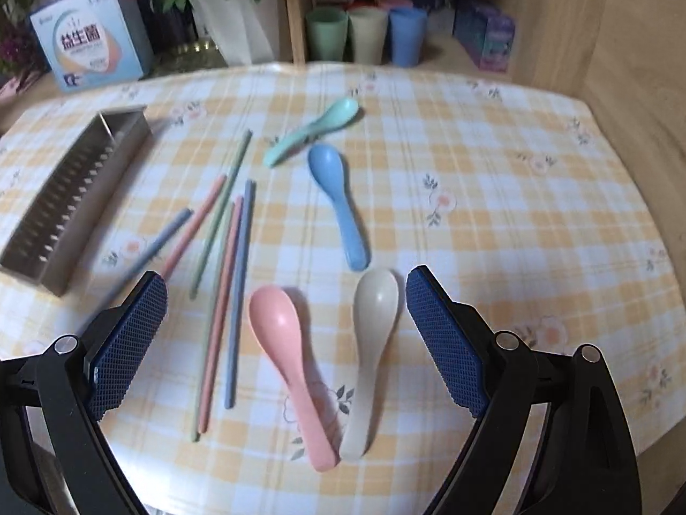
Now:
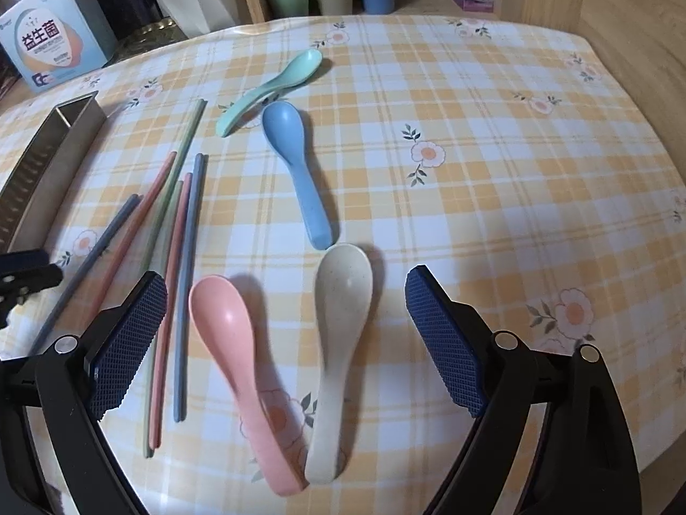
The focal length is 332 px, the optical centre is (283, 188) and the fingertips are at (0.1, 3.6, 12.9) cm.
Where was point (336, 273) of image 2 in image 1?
[369, 290]
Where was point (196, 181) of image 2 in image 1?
[247, 204]
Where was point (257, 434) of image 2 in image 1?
[304, 416]
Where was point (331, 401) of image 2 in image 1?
[364, 391]
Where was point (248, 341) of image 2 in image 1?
[297, 341]
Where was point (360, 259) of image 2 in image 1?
[389, 281]
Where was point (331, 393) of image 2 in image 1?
[364, 385]
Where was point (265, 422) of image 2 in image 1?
[312, 406]
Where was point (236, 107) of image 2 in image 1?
[283, 143]
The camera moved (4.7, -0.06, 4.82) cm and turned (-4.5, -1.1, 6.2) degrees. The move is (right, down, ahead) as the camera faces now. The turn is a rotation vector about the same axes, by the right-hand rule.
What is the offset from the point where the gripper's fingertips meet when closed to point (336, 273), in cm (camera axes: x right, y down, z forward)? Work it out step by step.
Match in image 1: (369, 290)
Lens distortion: too large to triangulate
Estimated depth ~ 20.7 cm
Right of the camera = (x - centre x) * depth / focal length = (336 - 283) * 20.7 / 332 = 3.3 cm
Down from the camera = (y - centre y) * depth / focal length = (273 - 188) * 20.7 / 332 = 5.3 cm
Offset = (right, down, depth) - fingertips = (3.3, 5.3, 20.7) - (0.1, 3.6, 12.9) = (3.2, 1.7, 7.8) cm
Between the fingers? no
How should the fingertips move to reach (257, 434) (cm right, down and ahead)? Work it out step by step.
Match in image 1: (304, 416)
Lens distortion: too large to triangulate
Estimated depth ~ 14.2 cm
Right of the camera ~ -1.4 cm
Down from the camera ~ 13.2 cm
Offset = (right, down, depth) - fingertips = (-1.4, 13.2, 14.2) - (0.1, 3.6, 12.9) = (-1.5, 9.6, 1.3) cm
Between the fingers? no
